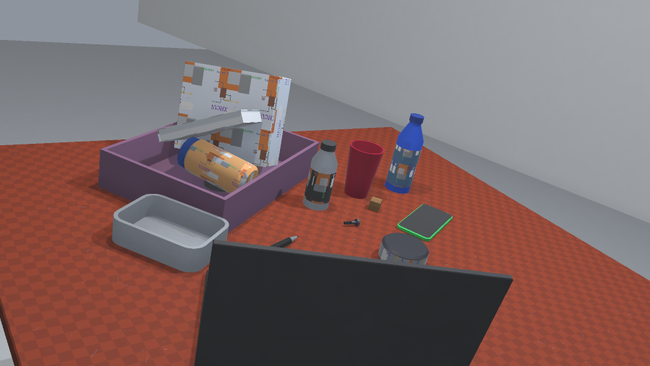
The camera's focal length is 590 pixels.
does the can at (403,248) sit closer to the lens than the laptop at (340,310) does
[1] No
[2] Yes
1
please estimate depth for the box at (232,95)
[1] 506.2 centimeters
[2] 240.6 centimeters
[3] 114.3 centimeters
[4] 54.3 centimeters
3
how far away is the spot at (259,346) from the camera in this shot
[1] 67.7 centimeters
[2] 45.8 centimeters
1
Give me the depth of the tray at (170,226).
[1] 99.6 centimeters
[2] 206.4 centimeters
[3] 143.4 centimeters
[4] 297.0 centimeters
1
